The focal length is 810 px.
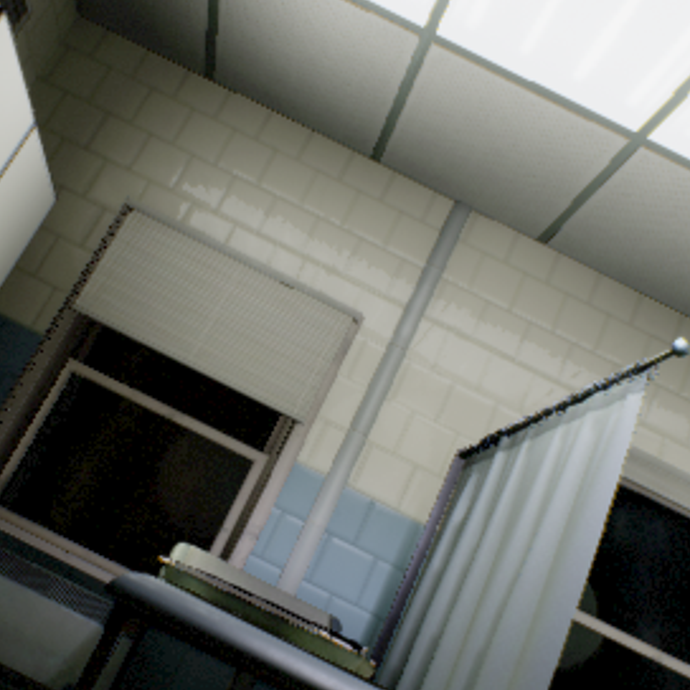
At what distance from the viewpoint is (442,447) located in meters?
4.09

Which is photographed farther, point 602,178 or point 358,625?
point 602,178

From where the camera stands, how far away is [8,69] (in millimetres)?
2788

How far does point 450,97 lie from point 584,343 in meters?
1.48

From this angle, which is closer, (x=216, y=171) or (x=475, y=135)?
(x=475, y=135)

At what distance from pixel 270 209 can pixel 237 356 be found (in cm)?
86

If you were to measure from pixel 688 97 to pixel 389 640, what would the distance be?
8.19 ft

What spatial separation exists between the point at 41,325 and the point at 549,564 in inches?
105

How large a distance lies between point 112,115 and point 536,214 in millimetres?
2284

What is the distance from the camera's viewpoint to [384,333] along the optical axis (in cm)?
423

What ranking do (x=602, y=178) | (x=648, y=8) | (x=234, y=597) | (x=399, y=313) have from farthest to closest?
(x=399, y=313) → (x=602, y=178) → (x=648, y=8) → (x=234, y=597)

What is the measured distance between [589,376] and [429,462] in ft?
3.31

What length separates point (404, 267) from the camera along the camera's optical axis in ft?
14.4

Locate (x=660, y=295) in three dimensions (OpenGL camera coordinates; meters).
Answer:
(1.67, 0.24, -4.54)

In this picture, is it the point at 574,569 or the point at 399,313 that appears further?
the point at 399,313

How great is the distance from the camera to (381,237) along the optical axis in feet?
14.5

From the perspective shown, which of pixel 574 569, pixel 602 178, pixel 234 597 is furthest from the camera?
pixel 602 178

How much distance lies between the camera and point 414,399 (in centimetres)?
414

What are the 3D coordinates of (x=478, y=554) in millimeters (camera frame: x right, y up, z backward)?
(461, -746, -2851)

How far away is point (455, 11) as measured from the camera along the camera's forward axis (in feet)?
11.4

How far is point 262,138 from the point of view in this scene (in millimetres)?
4473

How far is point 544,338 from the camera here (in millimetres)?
4404

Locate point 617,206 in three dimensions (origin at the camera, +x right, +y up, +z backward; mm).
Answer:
(1286, 640, -4075)
